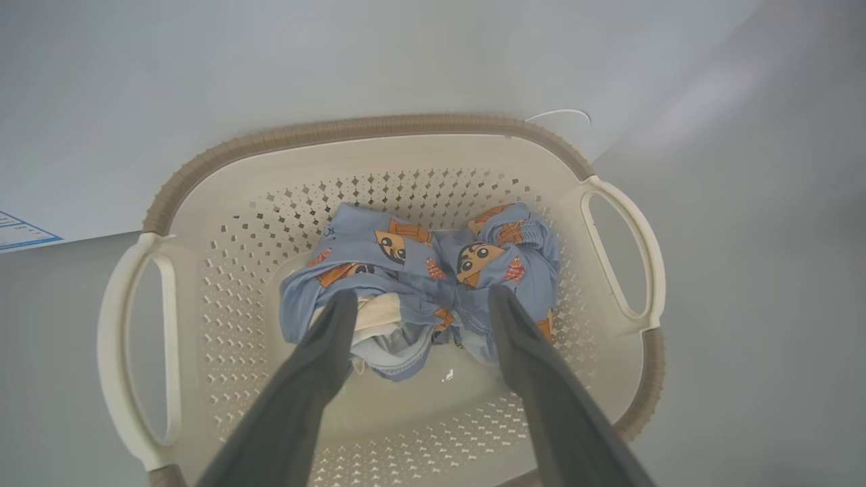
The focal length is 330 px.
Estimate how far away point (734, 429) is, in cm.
34.8
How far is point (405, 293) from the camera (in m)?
0.25
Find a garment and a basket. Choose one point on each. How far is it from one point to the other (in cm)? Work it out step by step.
Garment: at (374, 256), depth: about 25.3 cm
Basket: at (428, 430), depth: about 27.5 cm
Offset across the image: about 15.0 cm
Depth offset = 27.5 - 25.3 = 2.2 cm
Distance = sqrt(offset across the image^2 + depth offset^2) = sqrt(15.0^2 + 2.2^2) = 15.2 cm
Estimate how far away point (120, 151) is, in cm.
19.3
